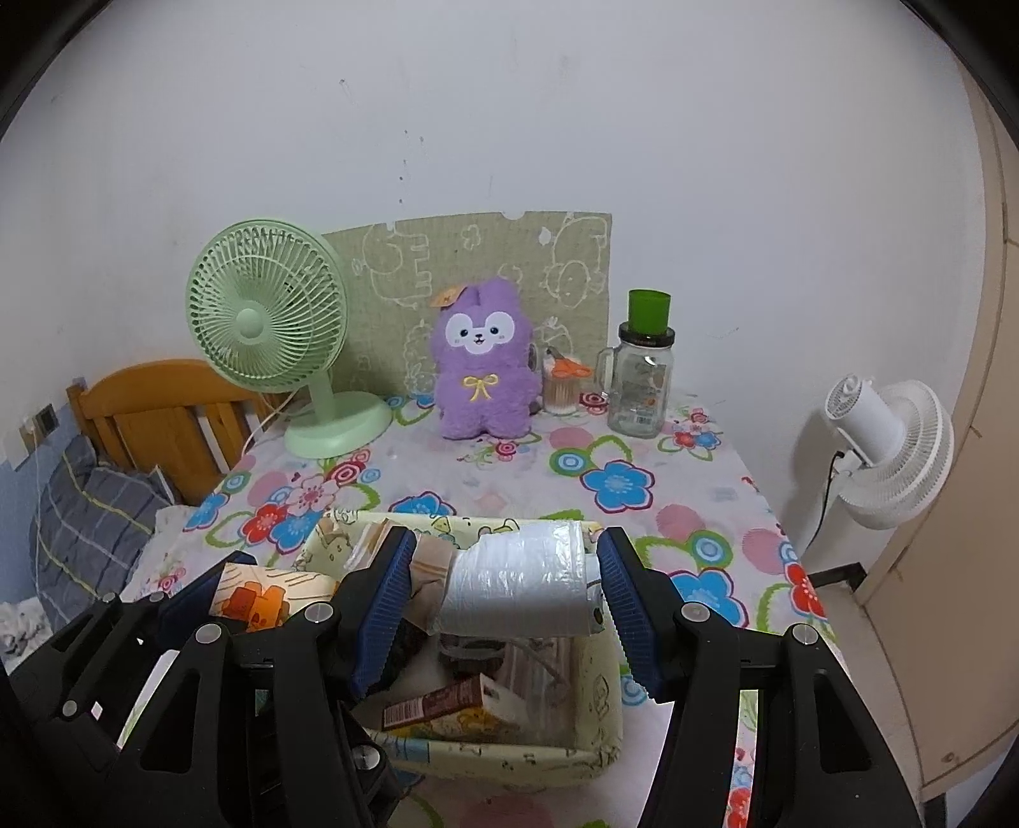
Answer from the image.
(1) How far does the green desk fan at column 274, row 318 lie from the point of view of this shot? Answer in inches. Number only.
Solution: 14.0
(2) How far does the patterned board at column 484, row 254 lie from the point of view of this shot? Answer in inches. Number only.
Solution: 20.9
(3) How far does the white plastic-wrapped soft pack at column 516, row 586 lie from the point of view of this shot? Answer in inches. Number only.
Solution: 4.4
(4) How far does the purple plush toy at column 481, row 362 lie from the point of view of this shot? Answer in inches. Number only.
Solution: 19.3
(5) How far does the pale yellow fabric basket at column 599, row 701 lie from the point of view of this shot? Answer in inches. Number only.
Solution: 6.0
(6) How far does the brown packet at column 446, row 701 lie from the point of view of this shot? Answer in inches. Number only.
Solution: 6.7
